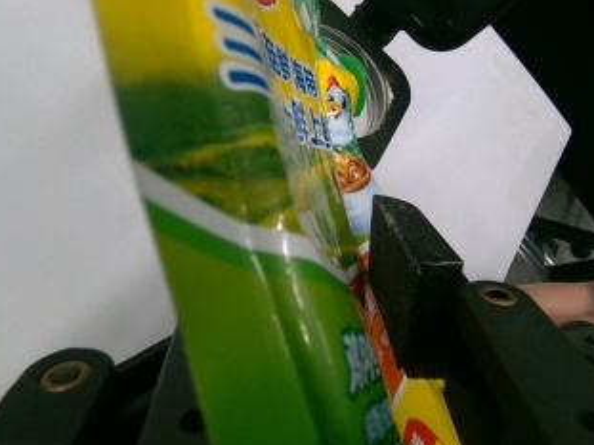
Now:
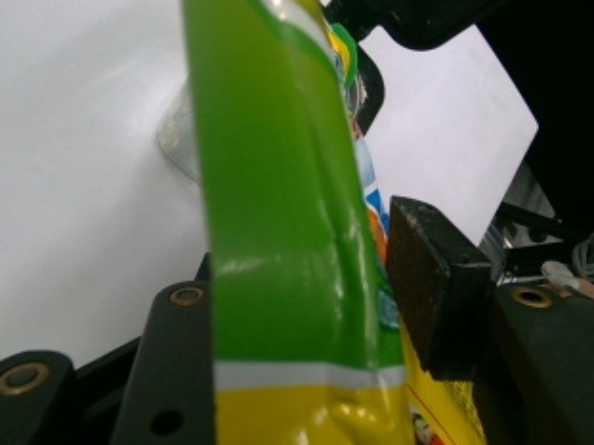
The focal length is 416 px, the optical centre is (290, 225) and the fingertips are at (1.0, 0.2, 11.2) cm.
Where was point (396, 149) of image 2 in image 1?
[424, 158]
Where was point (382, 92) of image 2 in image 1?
[408, 94]
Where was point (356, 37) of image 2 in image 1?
[378, 45]
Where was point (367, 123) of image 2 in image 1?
[392, 129]
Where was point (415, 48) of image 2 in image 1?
[438, 50]
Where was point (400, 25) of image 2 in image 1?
[422, 29]
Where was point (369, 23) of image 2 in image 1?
[392, 29]
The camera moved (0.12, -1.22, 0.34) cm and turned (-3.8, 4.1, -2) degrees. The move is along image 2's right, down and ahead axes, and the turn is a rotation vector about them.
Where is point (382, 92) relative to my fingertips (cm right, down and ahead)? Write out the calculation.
In image 1: (408, 94)
Lens distortion: small
With the camera's turn undone = (408, 94) rotated by (3.8, -4.1, 2) degrees = (384, 69)
Disparity in y = 69 - 92 = -23 px
Pixels from centre = 69 - 225 = -156 px
Depth = (focal length × move down - pixels from centre × move ahead) / disparity = (416 × (-1.22) - (-156) × 0.34) / (-23) = (-507.52 - (-53.04)) / (-23) = -454.48 / (-23) = 19.8 cm
Right of the camera = (x - centre x) × depth / focal length = (382 - 290) × 19.8 / 416 = 4.4 cm
Down from the camera = (y - centre y) × depth / focal length = (92 - 225) × 19.8 / 416 = -6.3 cm
From the fingertips = (right, down, depth) - fingertips = (4.4, -6.3, 19.8) - (1.0, 0.2, 11.2) = (3.4, -6.5, 8.6) cm
Between the fingers? no
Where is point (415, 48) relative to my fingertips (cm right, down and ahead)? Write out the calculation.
In image 1: (438, 50)
Lens distortion: small
With the camera's turn undone = (438, 50) rotated by (3.8, -4.1, 2) degrees = (416, 26)
Disparity in y = 26 - 48 = -22 px
Pixels from centre = 26 - 225 = -199 px
Depth = (focal length × move down - pixels from centre × move ahead) / disparity = (416 × (-1.22) - (-199) × 0.34) / (-22) = (-507.52 - (-67.66)) / (-22) = -439.86 / (-22) = 20.0 cm
Right of the camera = (x - centre x) × depth / focal length = (415 - 290) × 20.0 / 416 = 6.0 cm
Down from the camera = (y - centre y) × depth / focal length = (48 - 225) × 20.0 / 416 = -8.5 cm
From the fingertips = (right, down, depth) - fingertips = (6.0, -8.5, 20.0) - (1.0, 0.2, 11.2) = (5.0, -8.7, 8.8) cm
Between the fingers? no
